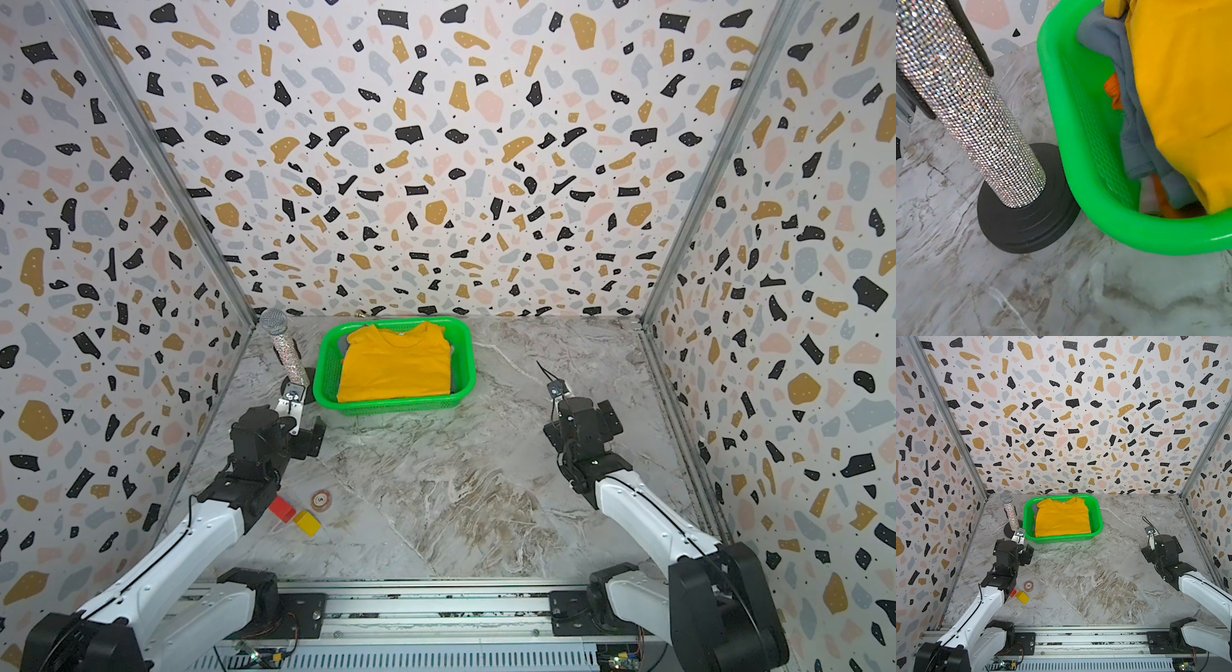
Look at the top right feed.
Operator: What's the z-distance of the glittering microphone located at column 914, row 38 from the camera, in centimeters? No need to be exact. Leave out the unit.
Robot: 14
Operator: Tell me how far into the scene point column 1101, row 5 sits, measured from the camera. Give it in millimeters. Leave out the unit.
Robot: 298
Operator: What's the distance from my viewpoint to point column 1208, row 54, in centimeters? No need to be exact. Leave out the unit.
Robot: 22
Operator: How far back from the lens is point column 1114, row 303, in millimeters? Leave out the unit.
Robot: 235
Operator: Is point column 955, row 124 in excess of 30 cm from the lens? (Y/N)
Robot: N
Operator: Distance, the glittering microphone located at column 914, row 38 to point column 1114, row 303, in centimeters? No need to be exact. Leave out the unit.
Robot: 20
